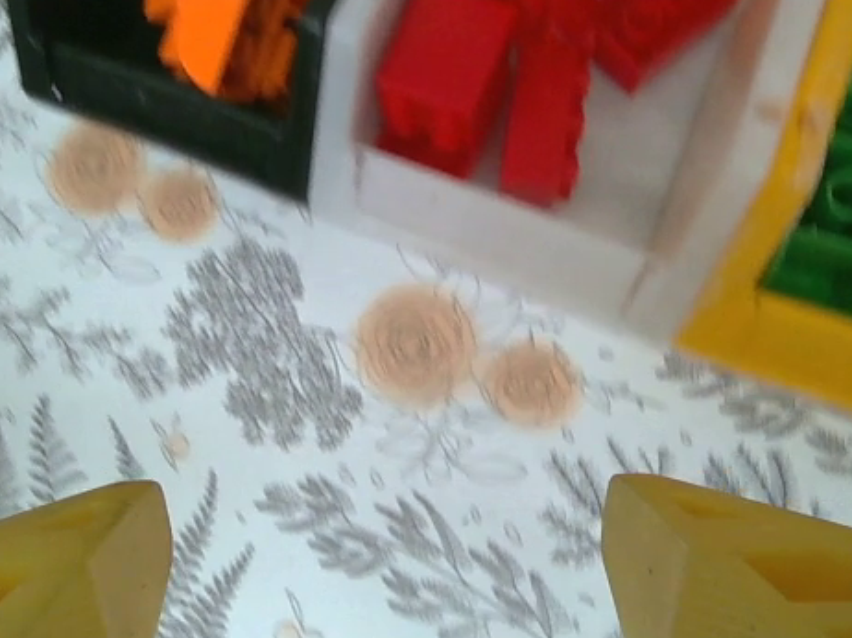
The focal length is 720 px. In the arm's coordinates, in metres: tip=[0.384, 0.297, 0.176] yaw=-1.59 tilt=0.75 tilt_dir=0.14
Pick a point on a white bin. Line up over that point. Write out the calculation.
White bin: at (485, 211)
Where the gripper would land: (449, 479)
Offset right in the picture ~ 0.017 m
Offset up in the picture ~ 0.077 m
Picture right, in the arm's axes = (cos(yaw), sin(yaw)) = (cos(-1.59), sin(-1.59)) = (-0.019, -1.000)
Picture up, in the arm's axes = (-sin(yaw), cos(yaw)) = (1.000, -0.019)
Move = offset right * picture right + offset up * picture up = 0.017 * (-0.019, -1.000) + 0.077 * (1.000, -0.019) = (0.077, -0.018) m
Target = tip + move = (0.384, 0.297) + (0.077, -0.018) = (0.461, 0.279) m
Length of the move = sqrt(0.077**2 + (-0.018)**2) = 0.079 m
Lined up before moving (within 0.02 m)? 0.079 >= 0.02, so no
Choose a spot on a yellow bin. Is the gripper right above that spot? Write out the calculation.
Yellow bin: at (814, 349)
Where the gripper would land: (449, 479)
Offset right in the picture ~ 0.103 m
Offset up in the picture ~ 0.033 m
Picture right, in the arm's axes = (cos(yaw), sin(yaw)) = (cos(-1.59), sin(-1.59)) = (-0.019, -1.000)
Picture up, in the arm's axes = (-sin(yaw), cos(yaw)) = (1.000, -0.019)
Move = offset right * picture right + offset up * picture up = 0.103 * (-0.019, -1.000) + 0.033 * (1.000, -0.019) = (0.031, -0.104) m
Target = tip + move = (0.384, 0.297) + (0.031, -0.104) = (0.415, 0.193) m
Length of the move = sqrt(0.031**2 + (-0.104)**2) = 0.109 m
Lined up (within 0.02 m)? 0.109 >= 0.02, so no
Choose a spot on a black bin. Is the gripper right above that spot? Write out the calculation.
Black bin: at (170, 120)
Where the gripper would land: (449, 479)
Offset right in the picture ~ -0.089 m
Offset up in the picture ~ 0.119 m
Picture right, in the arm's axes = (cos(yaw), sin(yaw)) = (cos(-1.59), sin(-1.59)) = (-0.019, -1.000)
Picture up, in the arm's axes = (-sin(yaw), cos(yaw)) = (1.000, -0.019)
Move = offset right * picture right + offset up * picture up = -0.089 * (-0.019, -1.000) + 0.119 * (1.000, -0.019) = (0.121, 0.087) m
Target = tip + move = (0.384, 0.297) + (0.121, 0.087) = (0.505, 0.384) m
Length of the move = sqrt(0.121**2 + 0.087**2) = 0.149 m
Lined up (within 0.02 m)? 0.149 >= 0.02, so no
